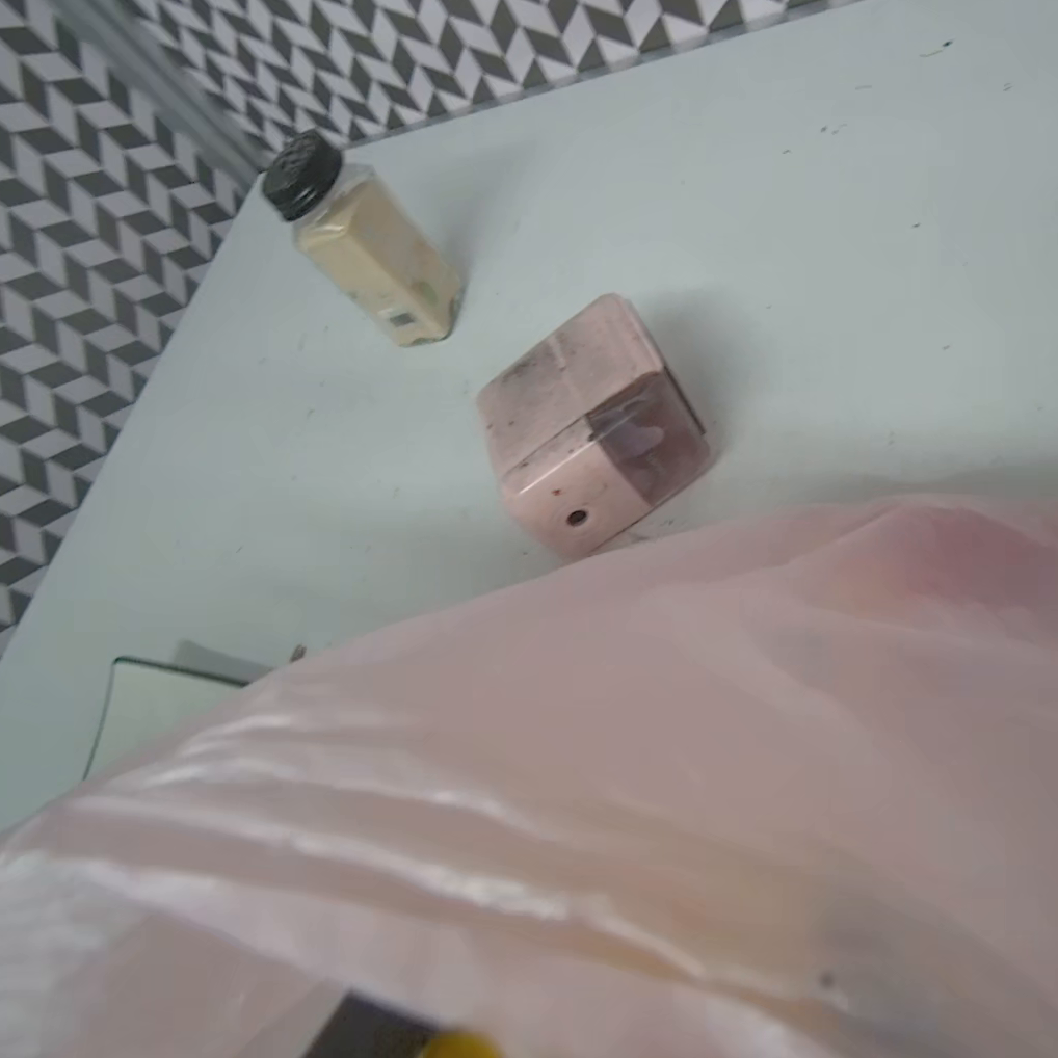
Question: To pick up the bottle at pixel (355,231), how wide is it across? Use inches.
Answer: 1.9 inches

